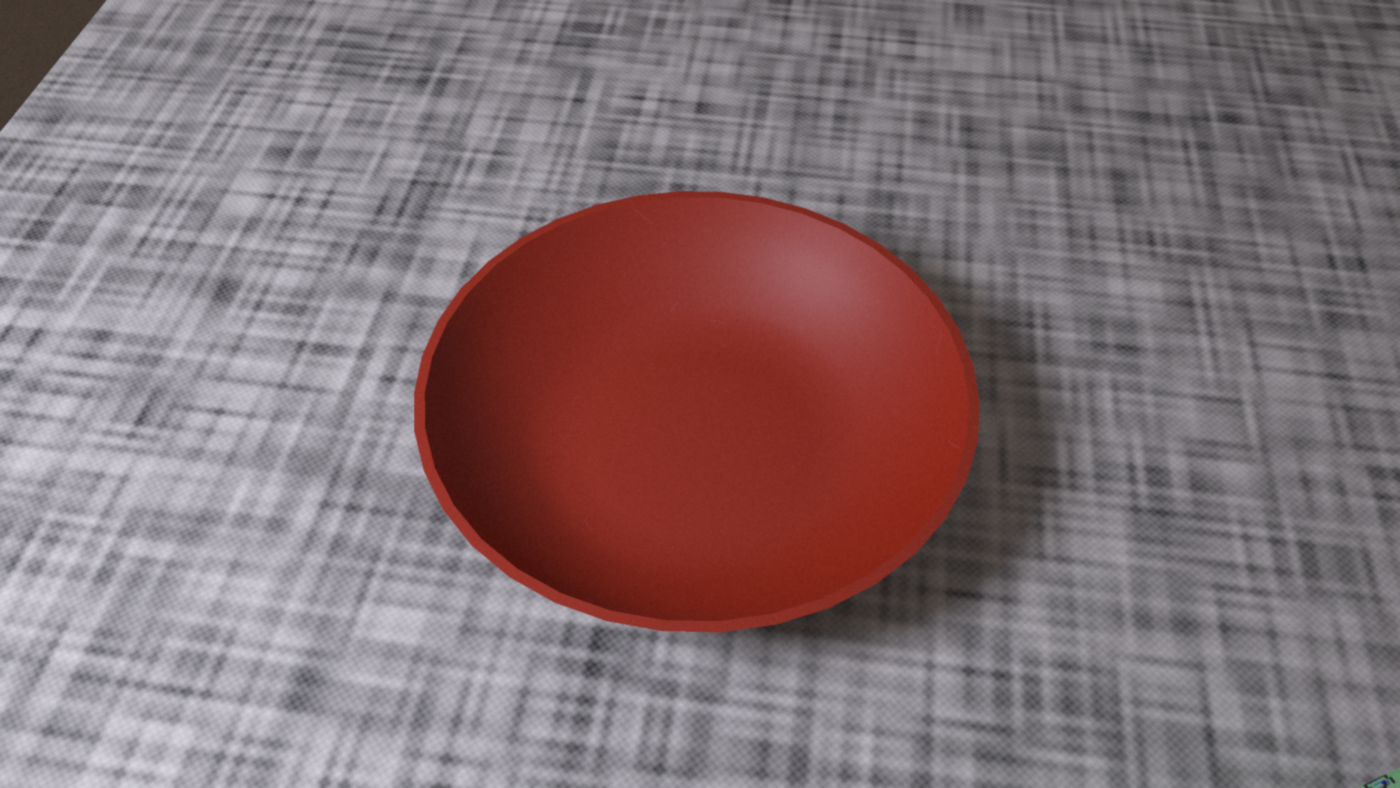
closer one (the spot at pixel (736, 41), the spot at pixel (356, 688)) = the spot at pixel (356, 688)
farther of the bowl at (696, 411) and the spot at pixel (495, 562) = the bowl at (696, 411)
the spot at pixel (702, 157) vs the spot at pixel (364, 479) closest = the spot at pixel (364, 479)
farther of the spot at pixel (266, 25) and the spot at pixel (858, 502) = the spot at pixel (266, 25)
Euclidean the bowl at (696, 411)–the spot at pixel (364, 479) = 10.1 centimeters
